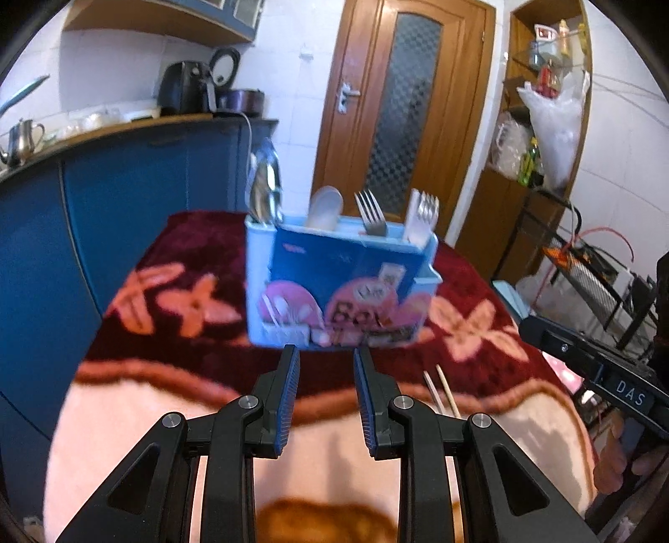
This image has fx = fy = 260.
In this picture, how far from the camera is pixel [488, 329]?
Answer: Approx. 0.326 m.
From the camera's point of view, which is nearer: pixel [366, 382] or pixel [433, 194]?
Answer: Pixel [366, 382].
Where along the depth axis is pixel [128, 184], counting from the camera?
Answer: Approx. 0.482 m.
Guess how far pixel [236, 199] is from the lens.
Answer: Approx. 1.147 m.
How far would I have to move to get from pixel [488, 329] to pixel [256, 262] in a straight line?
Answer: Approx. 0.331 m.
